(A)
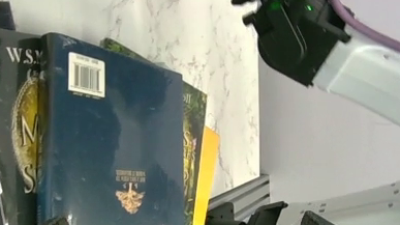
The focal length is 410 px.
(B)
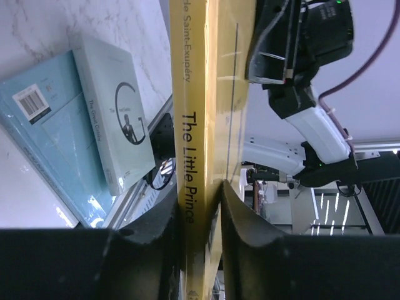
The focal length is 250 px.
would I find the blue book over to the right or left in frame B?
left
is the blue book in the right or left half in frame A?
left
